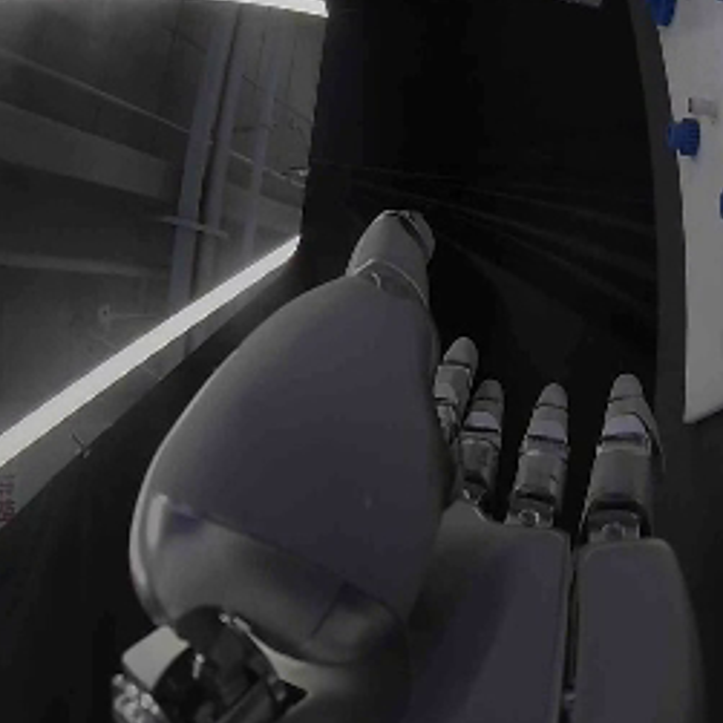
Relative to the camera, pixel 139,165 sits at a depth of 1.88 meters.
The distance from pixel 87,194 to pixel 79,280 is 0.37 meters.
From the viewpoint of this photo, pixel 136,47 is 1.75 meters away.
Pixel 125,79 sits 1.76 meters from the camera.
Comparing how far pixel 718,246 and pixel 79,280 are from the camera, the farther is pixel 79,280.
